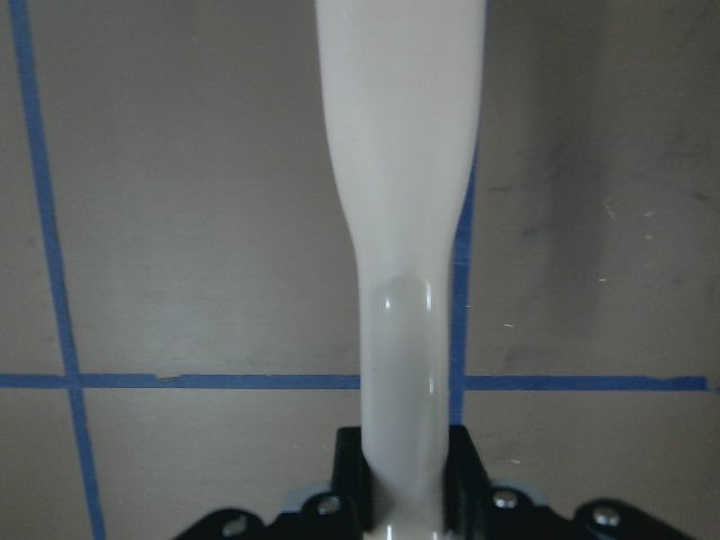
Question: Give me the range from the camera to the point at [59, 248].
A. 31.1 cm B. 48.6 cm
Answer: A. 31.1 cm

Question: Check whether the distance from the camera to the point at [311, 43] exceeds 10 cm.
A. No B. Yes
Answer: B. Yes

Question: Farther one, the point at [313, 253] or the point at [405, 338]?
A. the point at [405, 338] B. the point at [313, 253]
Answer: B. the point at [313, 253]

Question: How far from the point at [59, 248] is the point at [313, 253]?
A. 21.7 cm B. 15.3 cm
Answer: B. 15.3 cm

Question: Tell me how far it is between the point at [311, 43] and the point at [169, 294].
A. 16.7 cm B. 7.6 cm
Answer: A. 16.7 cm

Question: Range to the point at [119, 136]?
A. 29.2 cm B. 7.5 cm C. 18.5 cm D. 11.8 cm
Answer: A. 29.2 cm

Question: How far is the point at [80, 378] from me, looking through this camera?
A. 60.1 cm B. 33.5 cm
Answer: B. 33.5 cm

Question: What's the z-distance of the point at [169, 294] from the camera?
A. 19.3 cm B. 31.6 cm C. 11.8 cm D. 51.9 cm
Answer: B. 31.6 cm

